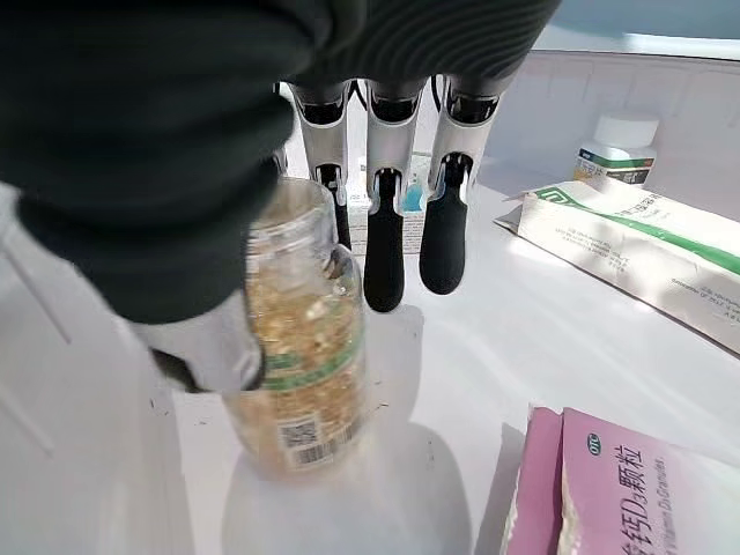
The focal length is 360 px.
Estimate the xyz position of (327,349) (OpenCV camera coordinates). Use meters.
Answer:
(-0.012, 0.023, 0.117)

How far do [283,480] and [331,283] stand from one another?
9.6cm

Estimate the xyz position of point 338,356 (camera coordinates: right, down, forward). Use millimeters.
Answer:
(-9, 26, 121)

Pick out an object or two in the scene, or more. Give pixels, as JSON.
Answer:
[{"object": "white bottle", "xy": [624, 147]}, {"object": "pink box", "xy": [624, 486]}]

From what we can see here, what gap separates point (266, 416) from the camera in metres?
0.122

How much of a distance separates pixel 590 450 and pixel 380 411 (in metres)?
0.085

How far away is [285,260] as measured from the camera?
10.3 cm

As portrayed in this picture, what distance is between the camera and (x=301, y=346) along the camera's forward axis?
0.369 feet

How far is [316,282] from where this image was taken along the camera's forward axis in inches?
4.32

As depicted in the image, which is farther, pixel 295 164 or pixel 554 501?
pixel 295 164

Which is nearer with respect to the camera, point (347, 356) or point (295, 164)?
point (347, 356)

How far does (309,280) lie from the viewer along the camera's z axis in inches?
4.26

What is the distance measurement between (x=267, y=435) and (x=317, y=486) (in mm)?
41

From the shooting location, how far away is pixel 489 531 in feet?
0.433

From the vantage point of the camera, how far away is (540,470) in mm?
117

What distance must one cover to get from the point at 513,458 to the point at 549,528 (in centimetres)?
4.9

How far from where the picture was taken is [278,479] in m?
0.153
